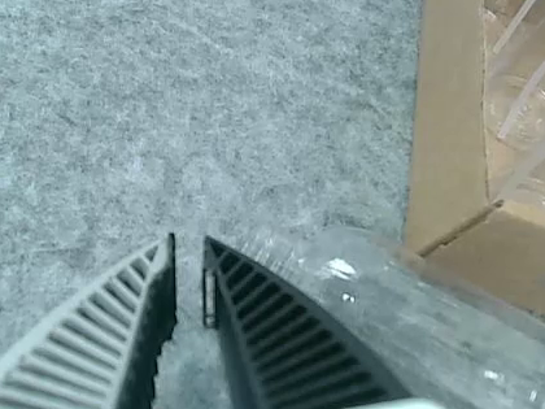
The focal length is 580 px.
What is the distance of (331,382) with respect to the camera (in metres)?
0.085

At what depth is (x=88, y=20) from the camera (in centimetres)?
23.1

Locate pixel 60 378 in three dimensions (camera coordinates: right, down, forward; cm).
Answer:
(-3.5, 2.8, 9.6)

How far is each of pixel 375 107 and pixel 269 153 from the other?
0.056 metres

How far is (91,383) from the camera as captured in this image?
0.316 feet

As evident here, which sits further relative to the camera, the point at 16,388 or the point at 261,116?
the point at 261,116

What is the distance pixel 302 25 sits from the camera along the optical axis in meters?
0.258

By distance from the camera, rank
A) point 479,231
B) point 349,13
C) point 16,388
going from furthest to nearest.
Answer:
point 349,13
point 479,231
point 16,388

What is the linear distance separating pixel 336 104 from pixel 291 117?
23 mm

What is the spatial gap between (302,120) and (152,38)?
7.0 centimetres

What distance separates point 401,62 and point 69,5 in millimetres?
146

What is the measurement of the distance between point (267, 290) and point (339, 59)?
0.170 m

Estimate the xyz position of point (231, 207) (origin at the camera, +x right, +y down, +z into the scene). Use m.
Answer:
(-0.015, 0.001, 0.211)

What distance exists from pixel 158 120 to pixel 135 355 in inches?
5.10

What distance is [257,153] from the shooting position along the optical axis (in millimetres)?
221

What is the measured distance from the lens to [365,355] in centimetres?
9.1

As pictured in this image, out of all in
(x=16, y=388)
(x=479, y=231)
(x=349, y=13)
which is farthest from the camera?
(x=349, y=13)

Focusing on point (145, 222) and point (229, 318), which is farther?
point (145, 222)

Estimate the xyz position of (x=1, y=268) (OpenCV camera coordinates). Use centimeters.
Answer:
(-8.6, 2.0, 18.3)

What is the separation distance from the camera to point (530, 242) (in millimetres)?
187

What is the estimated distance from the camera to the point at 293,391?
8.4 centimetres

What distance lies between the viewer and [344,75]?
251 millimetres
